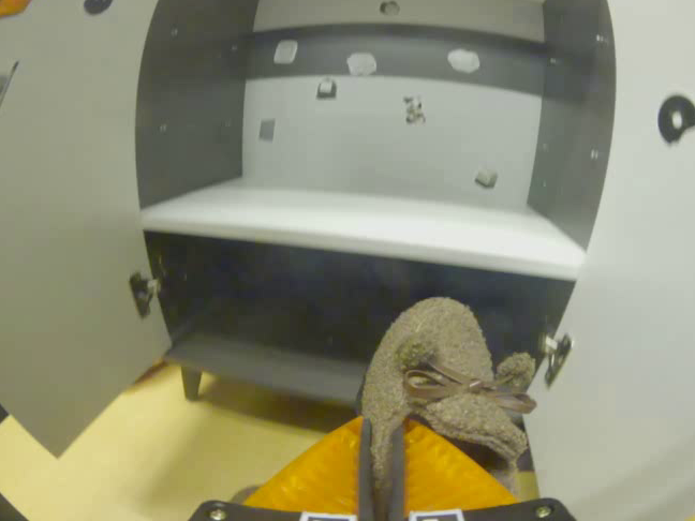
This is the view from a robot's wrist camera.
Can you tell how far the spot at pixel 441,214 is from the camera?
39.4 centimeters
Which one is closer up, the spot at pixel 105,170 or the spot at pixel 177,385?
the spot at pixel 105,170
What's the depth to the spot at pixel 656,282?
14.3 centimeters
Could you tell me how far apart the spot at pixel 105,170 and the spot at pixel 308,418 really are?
41.5 centimeters
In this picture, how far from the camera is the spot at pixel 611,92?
20.7 centimeters
